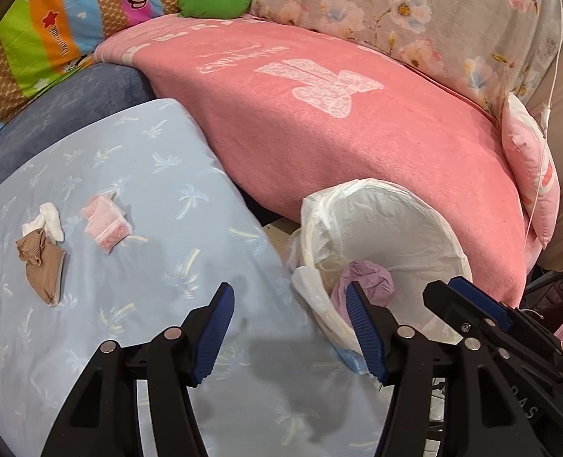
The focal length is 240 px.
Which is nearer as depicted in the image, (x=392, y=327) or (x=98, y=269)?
(x=392, y=327)

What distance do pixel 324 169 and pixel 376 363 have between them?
13.20 inches

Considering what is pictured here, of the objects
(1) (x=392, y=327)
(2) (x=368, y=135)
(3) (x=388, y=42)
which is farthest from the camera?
(3) (x=388, y=42)

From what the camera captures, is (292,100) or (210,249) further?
(292,100)

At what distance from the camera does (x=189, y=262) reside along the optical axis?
23.1 cm

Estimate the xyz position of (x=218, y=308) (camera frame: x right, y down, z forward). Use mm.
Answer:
(-28, 35, 98)

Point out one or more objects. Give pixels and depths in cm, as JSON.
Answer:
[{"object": "light blue cloth", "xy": [138, 188], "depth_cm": 26.9}]

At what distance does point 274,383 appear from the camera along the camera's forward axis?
0.182m

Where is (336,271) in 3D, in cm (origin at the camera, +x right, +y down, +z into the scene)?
(10.1, 7.9, 42.7)

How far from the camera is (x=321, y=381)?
0.615 ft

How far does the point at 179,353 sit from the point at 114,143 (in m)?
0.386

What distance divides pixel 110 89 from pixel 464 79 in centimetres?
114.0

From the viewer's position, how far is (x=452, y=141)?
0.394 m

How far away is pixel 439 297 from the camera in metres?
0.112

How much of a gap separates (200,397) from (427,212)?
0.368 meters

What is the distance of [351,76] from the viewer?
1.515 ft

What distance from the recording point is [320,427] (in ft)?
0.530

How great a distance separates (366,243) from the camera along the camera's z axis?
1.328 feet
